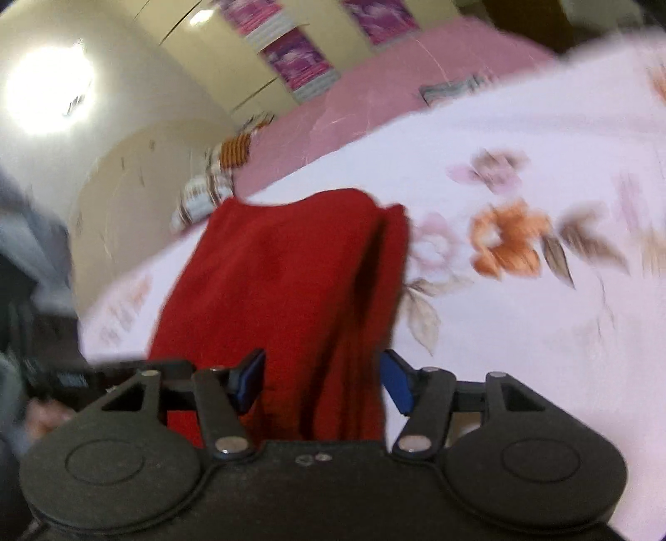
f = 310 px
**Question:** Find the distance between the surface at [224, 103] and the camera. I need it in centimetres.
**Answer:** 229.2 cm

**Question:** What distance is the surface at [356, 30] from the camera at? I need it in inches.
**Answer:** 67.5 in

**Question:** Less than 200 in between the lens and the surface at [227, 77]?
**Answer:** Yes

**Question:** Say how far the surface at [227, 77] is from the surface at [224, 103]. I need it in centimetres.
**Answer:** 26.4 cm

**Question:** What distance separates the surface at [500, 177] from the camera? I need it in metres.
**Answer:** 0.202 m

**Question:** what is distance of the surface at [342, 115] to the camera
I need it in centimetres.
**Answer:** 110.1 cm

